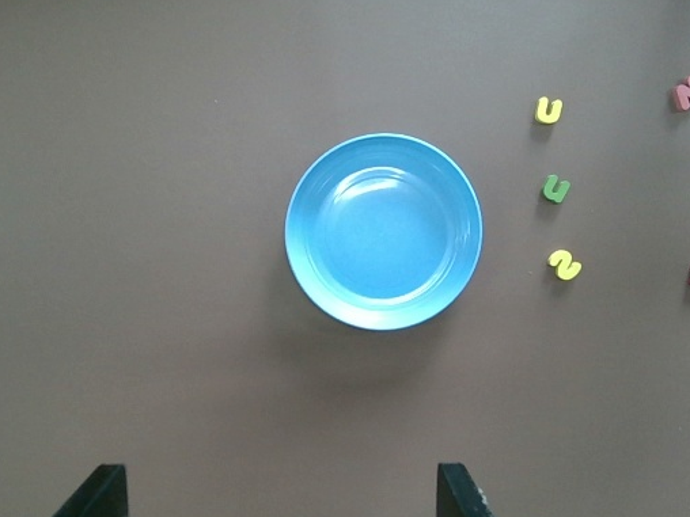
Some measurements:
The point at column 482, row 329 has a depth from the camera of 0.568m.
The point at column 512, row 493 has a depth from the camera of 0.583m.
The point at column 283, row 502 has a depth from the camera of 0.576m.
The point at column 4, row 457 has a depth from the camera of 0.561m.
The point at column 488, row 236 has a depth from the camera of 0.561m.
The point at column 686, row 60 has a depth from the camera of 0.553m.
